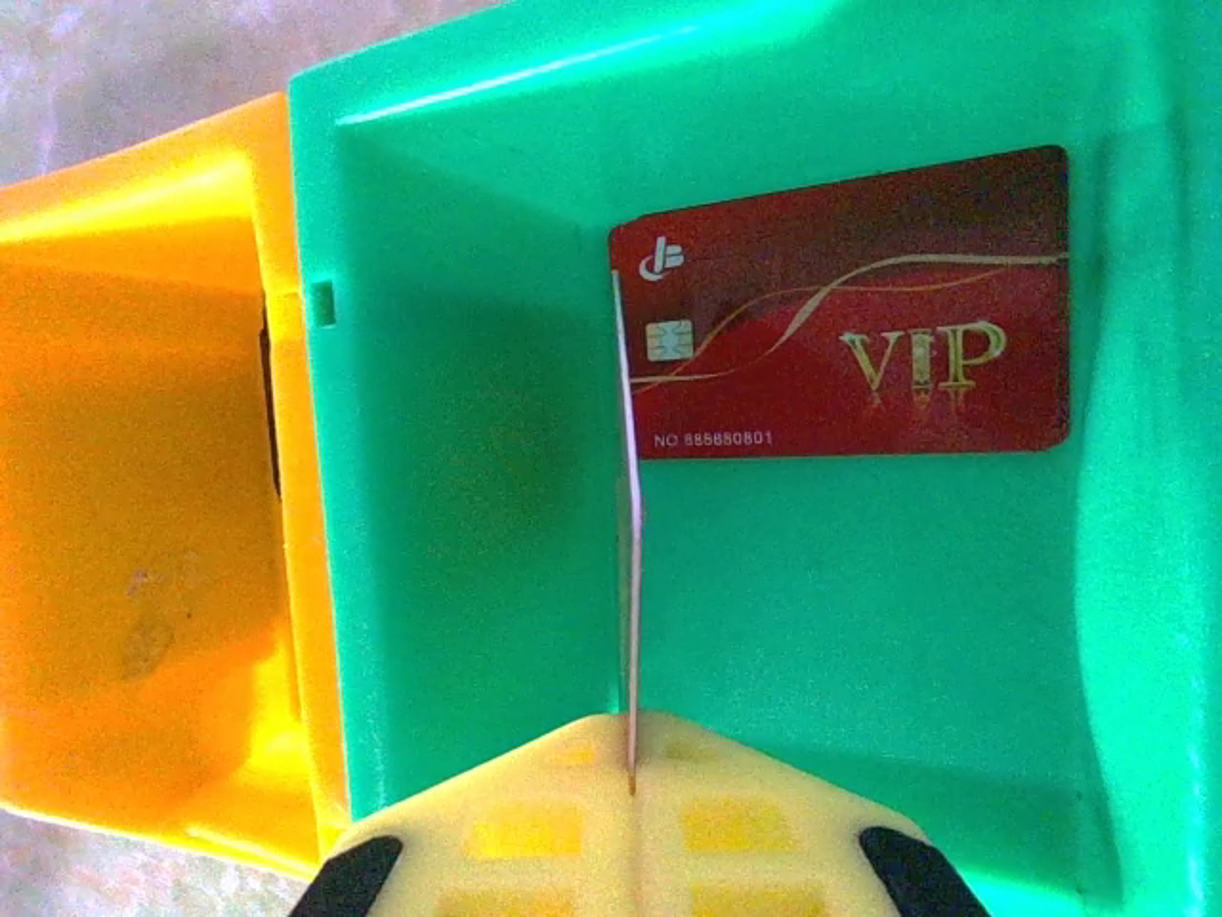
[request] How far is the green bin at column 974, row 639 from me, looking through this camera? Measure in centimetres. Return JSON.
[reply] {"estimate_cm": 14.5}
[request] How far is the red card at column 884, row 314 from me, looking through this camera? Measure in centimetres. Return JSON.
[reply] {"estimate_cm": 14.3}
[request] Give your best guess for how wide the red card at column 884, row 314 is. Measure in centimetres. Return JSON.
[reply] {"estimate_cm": 5.3}
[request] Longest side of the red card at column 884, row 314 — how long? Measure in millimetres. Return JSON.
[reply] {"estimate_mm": 86}
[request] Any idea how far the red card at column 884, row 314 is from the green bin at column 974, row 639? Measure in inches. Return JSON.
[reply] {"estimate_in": 2.6}
